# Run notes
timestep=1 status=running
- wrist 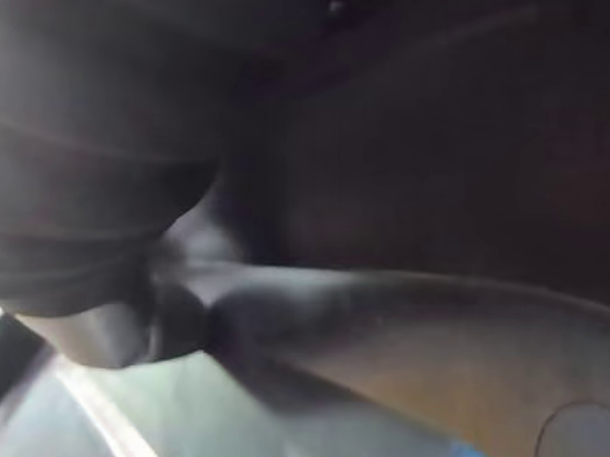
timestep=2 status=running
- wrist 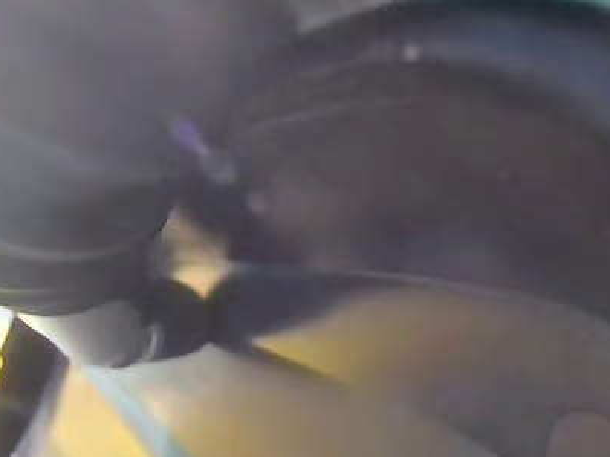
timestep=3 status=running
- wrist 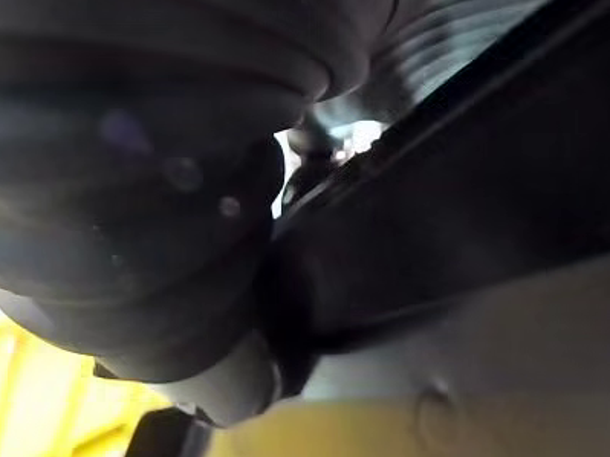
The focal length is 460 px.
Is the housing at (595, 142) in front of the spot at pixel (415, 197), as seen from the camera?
Yes

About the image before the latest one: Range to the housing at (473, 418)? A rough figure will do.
0.08 metres

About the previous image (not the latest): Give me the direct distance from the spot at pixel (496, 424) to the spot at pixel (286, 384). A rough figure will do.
0.05 metres

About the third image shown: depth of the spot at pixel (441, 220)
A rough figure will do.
0.07 metres

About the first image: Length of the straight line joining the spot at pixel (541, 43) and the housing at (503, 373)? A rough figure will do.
0.05 metres

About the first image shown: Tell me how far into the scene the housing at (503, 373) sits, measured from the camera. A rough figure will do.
0.06 metres

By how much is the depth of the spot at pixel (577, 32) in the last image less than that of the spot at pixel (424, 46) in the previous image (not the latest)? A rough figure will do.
0.03 metres

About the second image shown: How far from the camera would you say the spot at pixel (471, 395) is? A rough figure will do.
0.08 metres

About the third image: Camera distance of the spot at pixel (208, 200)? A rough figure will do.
0.06 metres

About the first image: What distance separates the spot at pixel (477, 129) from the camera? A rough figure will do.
0.07 metres

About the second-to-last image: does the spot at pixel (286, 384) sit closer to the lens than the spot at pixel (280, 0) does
No

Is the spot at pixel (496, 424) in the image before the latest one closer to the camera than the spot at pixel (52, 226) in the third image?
No

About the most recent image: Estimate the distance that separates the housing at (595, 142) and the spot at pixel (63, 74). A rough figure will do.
0.05 metres

